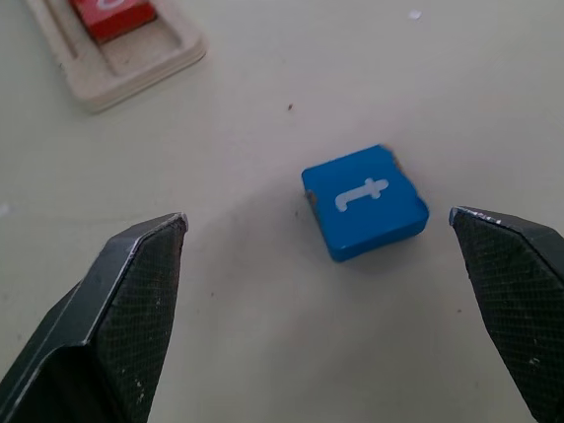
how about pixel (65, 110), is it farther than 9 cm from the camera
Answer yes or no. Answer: yes
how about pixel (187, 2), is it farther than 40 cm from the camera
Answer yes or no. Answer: no
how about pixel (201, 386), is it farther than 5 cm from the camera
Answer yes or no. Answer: yes
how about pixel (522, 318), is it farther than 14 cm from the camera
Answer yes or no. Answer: no
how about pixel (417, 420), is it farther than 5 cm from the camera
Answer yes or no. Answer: yes
